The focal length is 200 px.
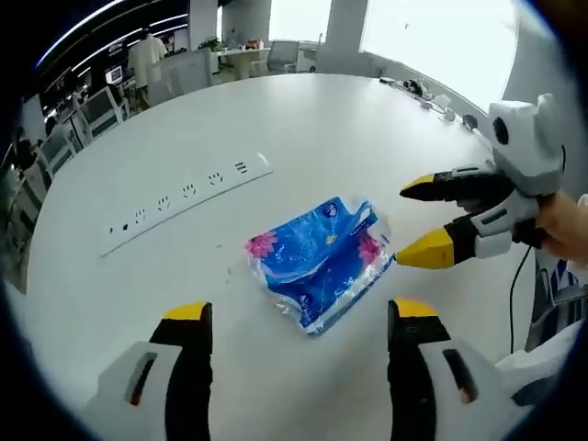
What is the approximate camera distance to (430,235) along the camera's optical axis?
12.4 cm

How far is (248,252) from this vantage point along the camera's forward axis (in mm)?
176

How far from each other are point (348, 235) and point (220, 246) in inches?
5.14

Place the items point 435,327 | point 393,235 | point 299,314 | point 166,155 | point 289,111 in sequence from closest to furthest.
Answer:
point 435,327 → point 299,314 → point 393,235 → point 166,155 → point 289,111

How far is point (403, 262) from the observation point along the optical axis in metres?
0.132

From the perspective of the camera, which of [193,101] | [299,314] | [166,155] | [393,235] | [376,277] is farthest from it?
[193,101]

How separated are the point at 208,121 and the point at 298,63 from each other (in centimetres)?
261.2

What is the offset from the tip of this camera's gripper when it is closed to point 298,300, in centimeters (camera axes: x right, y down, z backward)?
(0.1, 1.9, -2.9)

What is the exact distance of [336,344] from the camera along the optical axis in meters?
0.144

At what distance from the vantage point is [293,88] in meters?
0.541

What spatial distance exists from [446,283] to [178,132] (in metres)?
0.545

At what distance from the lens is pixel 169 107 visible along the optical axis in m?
0.445

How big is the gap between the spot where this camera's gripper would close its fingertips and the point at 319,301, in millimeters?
47

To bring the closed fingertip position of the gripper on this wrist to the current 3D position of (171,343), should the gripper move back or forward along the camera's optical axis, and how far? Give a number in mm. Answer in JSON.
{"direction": "back", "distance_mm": 65}

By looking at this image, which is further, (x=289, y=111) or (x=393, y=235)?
(x=289, y=111)

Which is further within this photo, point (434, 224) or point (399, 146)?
point (399, 146)

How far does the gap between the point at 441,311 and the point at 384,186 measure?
0.198m

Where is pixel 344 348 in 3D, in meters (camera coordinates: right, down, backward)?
(0.039, 0.116, -0.142)

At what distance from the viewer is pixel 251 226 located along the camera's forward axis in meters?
0.211

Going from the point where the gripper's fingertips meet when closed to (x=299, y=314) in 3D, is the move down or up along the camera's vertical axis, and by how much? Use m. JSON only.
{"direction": "down", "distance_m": 0.028}

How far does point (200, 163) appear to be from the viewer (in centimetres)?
27.1

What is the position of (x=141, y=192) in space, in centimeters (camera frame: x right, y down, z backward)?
(-24.8, -4.1, -22.6)

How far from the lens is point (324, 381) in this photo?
0.400ft

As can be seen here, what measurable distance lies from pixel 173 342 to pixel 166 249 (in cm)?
15.4

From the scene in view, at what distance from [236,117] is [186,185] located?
22.7 centimetres

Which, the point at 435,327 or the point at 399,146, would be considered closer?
the point at 435,327

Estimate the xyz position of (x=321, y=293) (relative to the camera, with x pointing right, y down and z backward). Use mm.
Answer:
(18, 67, -165)
